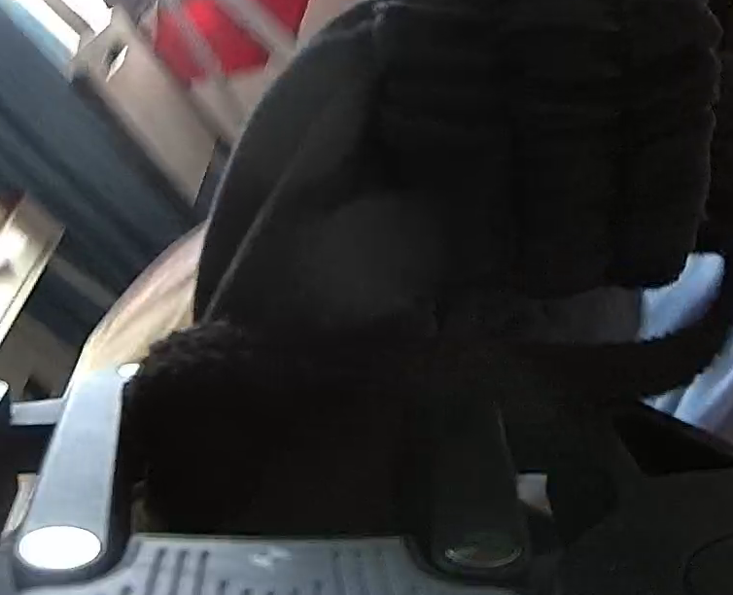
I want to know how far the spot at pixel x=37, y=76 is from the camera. Roughly 180.1 centimetres
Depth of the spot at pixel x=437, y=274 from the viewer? Roughly 10.0 centimetres
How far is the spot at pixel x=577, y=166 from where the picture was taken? Roughly 9.4 centimetres
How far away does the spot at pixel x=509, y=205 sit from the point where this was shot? Roughly 9.9 centimetres
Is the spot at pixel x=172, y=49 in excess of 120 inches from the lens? No
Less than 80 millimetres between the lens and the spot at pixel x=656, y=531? Yes
